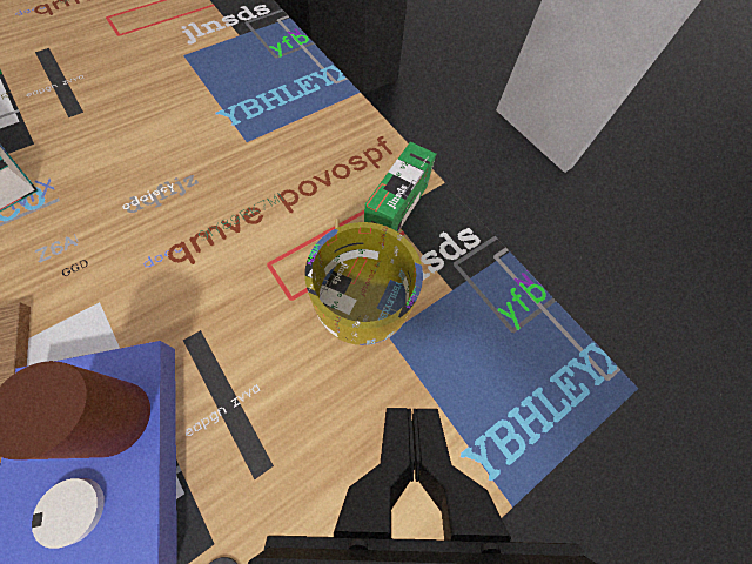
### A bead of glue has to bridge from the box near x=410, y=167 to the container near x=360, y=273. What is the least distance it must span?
0.5 inches

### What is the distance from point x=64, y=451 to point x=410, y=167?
11.0 inches

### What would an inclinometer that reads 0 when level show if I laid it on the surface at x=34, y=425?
0 deg

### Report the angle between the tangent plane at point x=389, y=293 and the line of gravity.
90 deg

